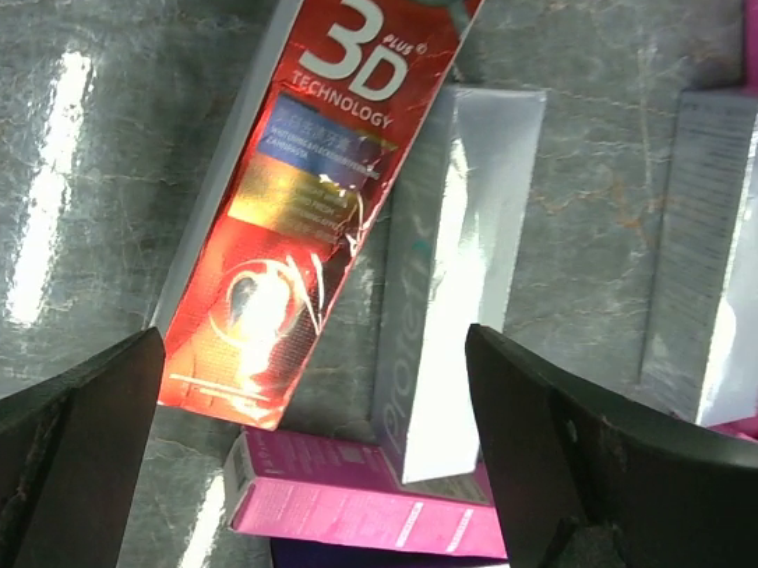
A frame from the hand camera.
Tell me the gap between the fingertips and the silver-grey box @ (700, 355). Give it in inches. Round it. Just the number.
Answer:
9
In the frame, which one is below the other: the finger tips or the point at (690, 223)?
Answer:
the finger tips
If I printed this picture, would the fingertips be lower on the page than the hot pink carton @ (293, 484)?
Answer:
no
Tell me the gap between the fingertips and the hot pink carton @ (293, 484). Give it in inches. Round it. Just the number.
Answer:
4
